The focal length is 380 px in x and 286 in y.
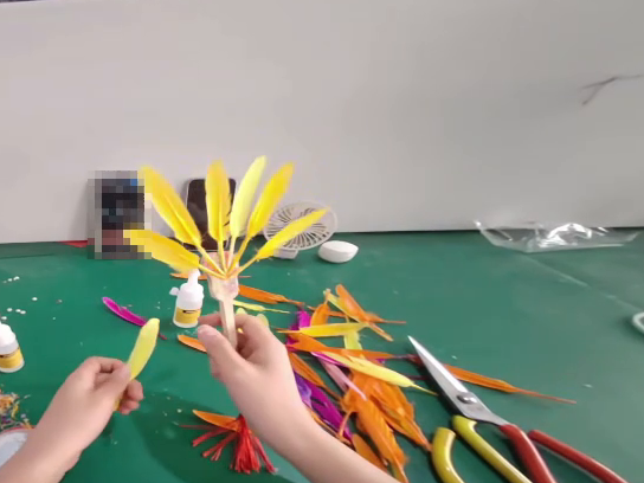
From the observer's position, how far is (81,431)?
0.200 m

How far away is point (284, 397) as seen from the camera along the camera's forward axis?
10.17 inches

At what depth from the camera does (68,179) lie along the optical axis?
60.2 centimetres

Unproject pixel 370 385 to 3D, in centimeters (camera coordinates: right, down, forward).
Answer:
(4.9, 17.6, 41.6)

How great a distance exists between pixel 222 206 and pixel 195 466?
26.7 cm

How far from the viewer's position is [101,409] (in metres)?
0.219

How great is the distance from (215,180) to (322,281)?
0.374 metres

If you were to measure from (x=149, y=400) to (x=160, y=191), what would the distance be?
0.247 m

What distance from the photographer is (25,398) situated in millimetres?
264

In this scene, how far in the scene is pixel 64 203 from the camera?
23.15 inches

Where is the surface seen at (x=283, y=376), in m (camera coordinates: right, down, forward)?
(-0.015, 0.116, 0.272)

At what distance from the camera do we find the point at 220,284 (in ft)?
0.986

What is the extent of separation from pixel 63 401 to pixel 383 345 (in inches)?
14.67

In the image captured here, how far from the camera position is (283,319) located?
50.7 centimetres

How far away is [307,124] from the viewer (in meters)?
0.816

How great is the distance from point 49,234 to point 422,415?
0.572 metres

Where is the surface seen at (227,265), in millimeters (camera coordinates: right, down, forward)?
(-59, 20, 307)
